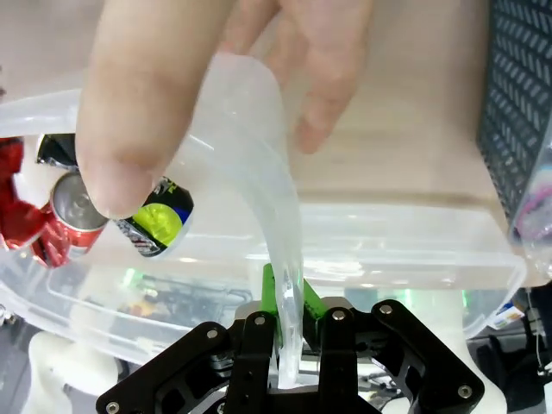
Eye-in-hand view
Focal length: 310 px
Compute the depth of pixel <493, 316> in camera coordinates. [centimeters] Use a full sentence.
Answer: The range from the camera to pixel <493, 316> is 33.7 centimeters.
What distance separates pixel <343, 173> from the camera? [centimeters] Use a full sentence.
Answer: The camera sees pixel <343, 173> at a depth of 34.1 centimeters.
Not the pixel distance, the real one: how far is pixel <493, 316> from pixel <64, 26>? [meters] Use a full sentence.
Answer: Between pixel <493, 316> and pixel <64, 26>, the distance is 0.641 meters.
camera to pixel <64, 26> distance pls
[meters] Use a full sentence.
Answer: The depth of pixel <64, 26> is 0.244 meters.
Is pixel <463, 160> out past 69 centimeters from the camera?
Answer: no
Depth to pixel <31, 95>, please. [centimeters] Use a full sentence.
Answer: The camera sees pixel <31, 95> at a depth of 31.0 centimeters.
